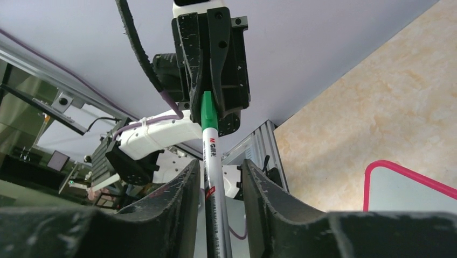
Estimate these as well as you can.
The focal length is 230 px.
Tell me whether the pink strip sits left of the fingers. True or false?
false
